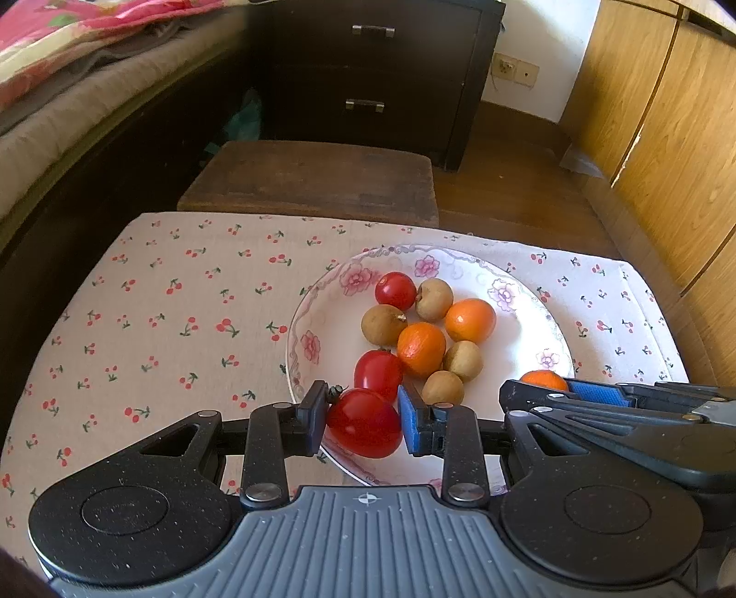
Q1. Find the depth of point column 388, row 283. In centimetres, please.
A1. approx. 23.8 centimetres

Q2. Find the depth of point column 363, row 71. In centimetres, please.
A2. approx. 66.6 centimetres

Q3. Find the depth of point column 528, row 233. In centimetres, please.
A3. approx. 77.3 centimetres

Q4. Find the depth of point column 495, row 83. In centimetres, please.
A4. approx. 96.6 centimetres

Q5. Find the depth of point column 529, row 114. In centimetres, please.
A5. approx. 102.7 centimetres

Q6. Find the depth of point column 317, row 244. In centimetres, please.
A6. approx. 30.0 centimetres

